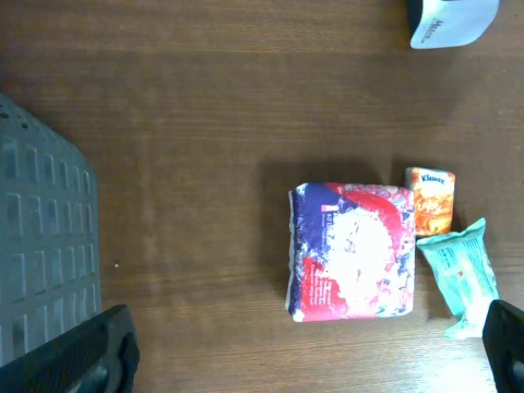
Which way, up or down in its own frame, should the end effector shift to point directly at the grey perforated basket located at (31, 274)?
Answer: Down.
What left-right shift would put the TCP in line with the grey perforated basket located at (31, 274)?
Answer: 0.188m to the left.
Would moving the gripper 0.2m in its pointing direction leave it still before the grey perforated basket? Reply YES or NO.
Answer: NO.
